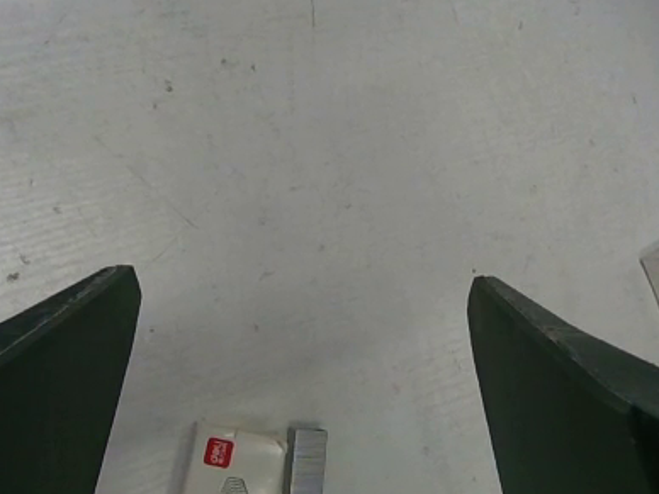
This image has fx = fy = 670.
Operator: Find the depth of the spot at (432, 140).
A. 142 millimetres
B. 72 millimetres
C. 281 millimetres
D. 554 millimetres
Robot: C
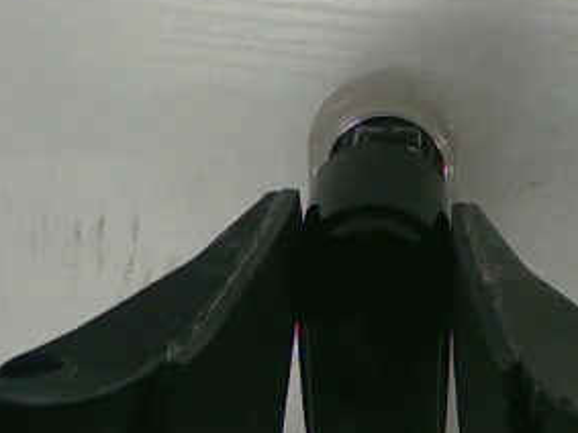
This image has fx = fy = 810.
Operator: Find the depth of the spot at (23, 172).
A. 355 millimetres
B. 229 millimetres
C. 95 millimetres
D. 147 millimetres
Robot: B
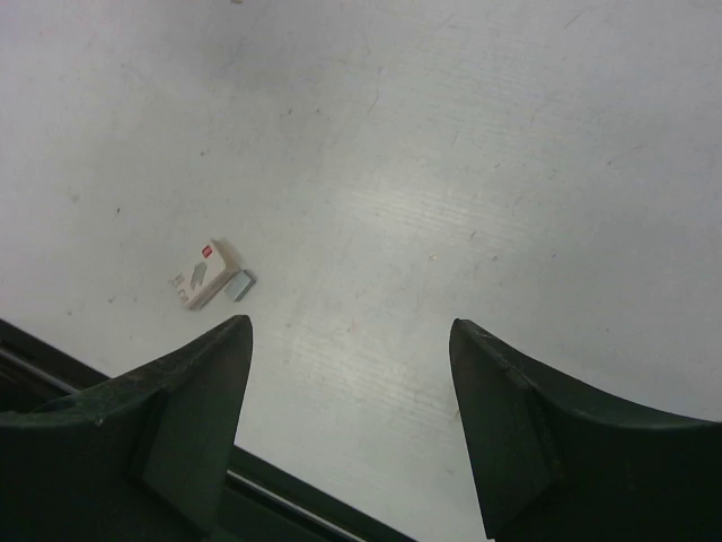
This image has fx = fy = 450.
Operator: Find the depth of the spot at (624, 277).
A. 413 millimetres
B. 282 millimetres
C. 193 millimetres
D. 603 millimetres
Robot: B
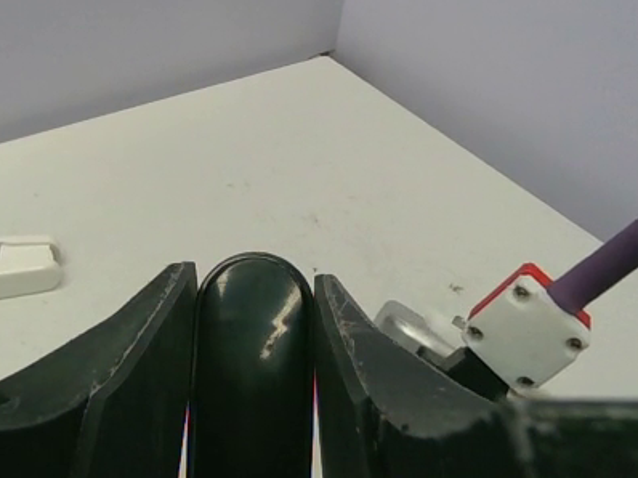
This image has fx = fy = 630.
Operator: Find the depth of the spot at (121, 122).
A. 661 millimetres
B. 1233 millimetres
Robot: A
